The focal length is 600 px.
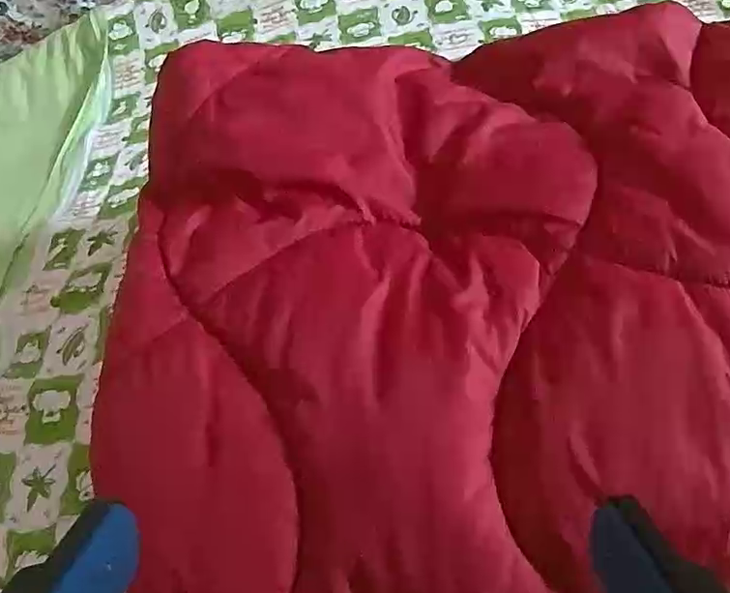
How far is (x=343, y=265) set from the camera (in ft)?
0.71

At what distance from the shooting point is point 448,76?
0.30 meters

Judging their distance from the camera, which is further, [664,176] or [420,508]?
[664,176]

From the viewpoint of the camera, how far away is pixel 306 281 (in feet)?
0.71

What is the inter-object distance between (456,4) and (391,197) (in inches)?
14.11

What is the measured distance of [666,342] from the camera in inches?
6.59

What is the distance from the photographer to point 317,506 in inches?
6.72

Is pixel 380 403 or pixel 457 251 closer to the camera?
pixel 380 403

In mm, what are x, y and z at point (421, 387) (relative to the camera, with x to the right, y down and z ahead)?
(17, 28, 180)

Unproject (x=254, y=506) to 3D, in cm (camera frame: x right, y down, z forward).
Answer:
(-3.4, 6.5, 17.5)

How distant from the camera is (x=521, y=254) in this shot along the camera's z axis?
0.687ft

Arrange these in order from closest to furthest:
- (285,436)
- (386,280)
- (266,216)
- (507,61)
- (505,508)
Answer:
1. (505,508)
2. (285,436)
3. (386,280)
4. (266,216)
5. (507,61)

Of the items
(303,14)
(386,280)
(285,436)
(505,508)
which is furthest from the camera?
(303,14)

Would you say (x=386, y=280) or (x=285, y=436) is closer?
(x=285, y=436)

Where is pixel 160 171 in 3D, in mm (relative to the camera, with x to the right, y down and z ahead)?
(-100, -62, 277)

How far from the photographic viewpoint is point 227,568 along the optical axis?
170 mm

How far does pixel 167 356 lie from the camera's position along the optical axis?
212 millimetres

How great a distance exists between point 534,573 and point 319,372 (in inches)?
3.60

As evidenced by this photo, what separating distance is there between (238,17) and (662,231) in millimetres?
487

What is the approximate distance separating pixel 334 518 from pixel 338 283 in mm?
83

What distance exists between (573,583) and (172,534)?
12.7 centimetres

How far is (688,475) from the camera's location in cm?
14.8

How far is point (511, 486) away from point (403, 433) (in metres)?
0.04
